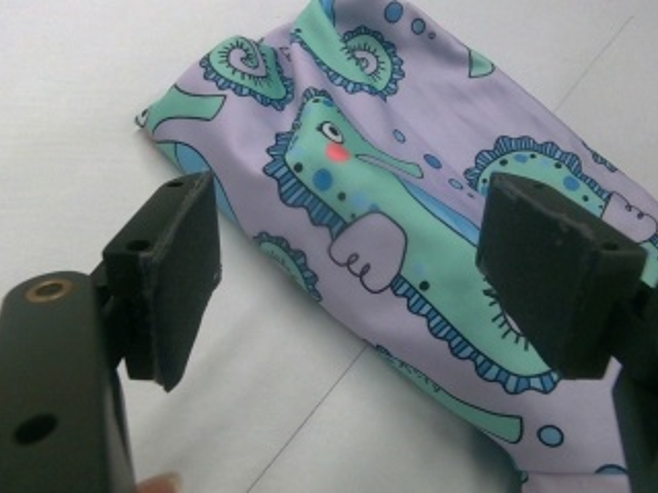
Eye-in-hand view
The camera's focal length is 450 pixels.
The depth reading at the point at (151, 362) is 8.0cm.
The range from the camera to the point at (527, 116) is 23.0cm.
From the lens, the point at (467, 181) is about 20.2cm away.
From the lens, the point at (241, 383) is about 14.5cm away.
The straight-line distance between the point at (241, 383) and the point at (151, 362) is 6.9cm.
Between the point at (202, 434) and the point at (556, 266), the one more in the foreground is the point at (556, 266).
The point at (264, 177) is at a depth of 15.7cm.
